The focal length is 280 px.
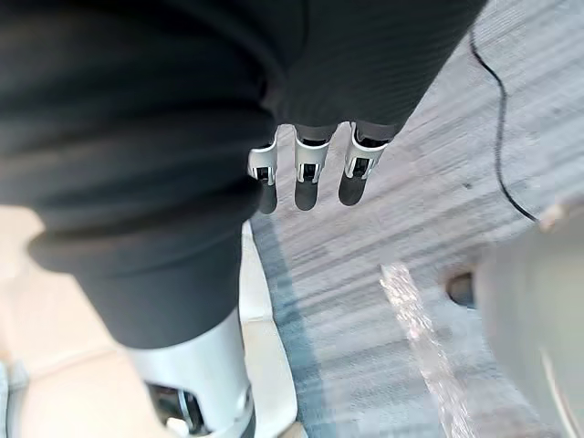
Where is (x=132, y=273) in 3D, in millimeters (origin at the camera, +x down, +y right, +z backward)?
(8, -28, -51)

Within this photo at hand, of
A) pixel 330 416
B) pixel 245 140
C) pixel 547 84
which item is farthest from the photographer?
pixel 330 416

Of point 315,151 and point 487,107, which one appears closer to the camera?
point 315,151

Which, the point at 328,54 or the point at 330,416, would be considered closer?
the point at 328,54

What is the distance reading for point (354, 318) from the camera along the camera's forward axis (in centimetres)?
61.1

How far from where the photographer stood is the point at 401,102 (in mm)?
83

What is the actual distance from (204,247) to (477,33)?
756 millimetres

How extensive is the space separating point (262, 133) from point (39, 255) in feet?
0.159

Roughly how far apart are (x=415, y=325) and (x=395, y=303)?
5.4 cm

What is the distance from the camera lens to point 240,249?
7.0 centimetres

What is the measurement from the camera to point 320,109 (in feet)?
0.259

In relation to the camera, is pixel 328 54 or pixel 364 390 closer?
pixel 328 54

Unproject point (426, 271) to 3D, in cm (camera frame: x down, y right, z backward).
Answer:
(8.3, 28.4, -55.0)

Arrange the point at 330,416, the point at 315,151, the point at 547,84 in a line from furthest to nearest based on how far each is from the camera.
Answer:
the point at 330,416
the point at 547,84
the point at 315,151

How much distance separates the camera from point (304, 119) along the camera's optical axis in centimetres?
8.3

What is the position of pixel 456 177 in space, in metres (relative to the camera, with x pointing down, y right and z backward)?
(-0.102, 0.335, -0.536)

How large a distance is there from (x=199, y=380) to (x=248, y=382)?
0.79 inches

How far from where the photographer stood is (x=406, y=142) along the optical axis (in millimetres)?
589

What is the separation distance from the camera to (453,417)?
507 mm

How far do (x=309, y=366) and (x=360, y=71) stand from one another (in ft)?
2.243

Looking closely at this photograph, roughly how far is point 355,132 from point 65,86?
0.371 feet

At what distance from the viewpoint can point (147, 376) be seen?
0.064 metres

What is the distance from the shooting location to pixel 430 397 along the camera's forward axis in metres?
0.528
